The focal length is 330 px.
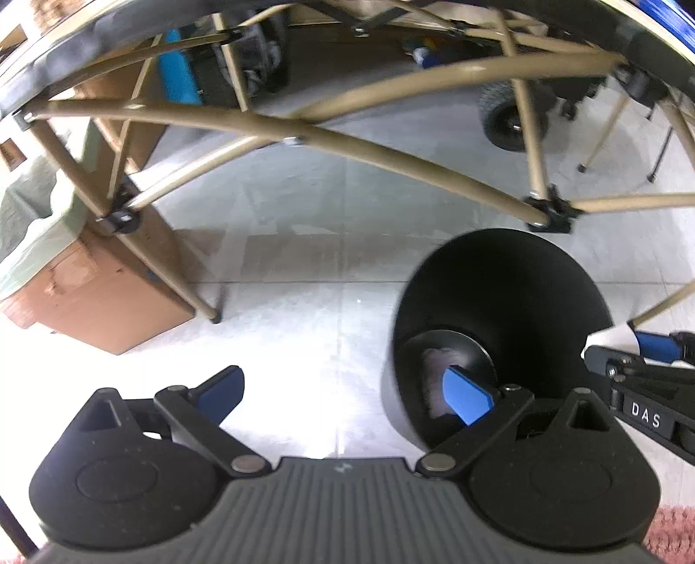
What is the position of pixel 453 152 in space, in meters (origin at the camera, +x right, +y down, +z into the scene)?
(0.252, -0.317, 0.674)

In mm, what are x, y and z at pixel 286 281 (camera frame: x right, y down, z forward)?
(-102, -14, 566)

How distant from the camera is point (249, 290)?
0.562 m

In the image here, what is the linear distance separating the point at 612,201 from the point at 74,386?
91.9cm

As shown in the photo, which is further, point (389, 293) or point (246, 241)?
point (246, 241)

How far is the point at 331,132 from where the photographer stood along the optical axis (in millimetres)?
172

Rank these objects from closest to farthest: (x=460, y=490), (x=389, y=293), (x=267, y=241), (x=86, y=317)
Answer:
(x=460, y=490)
(x=86, y=317)
(x=389, y=293)
(x=267, y=241)

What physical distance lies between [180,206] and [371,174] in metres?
0.432

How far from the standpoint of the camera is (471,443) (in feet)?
0.212

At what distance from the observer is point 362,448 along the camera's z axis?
454 millimetres

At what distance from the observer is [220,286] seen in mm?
568

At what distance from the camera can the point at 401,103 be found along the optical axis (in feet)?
2.466

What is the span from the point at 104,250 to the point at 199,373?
281 millimetres

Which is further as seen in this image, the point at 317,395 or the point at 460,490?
the point at 317,395

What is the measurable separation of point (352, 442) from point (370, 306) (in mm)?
225

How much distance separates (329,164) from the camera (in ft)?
2.195

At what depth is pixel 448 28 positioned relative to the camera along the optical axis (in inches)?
15.53

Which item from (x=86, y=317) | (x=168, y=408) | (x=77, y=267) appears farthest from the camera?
(x=86, y=317)

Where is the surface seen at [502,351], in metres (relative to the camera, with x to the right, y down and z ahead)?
(0.244, 0.097, 0.455)

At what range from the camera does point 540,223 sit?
0.225 m

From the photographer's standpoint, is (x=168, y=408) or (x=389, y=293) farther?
(x=389, y=293)

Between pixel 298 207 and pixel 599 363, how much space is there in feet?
1.885
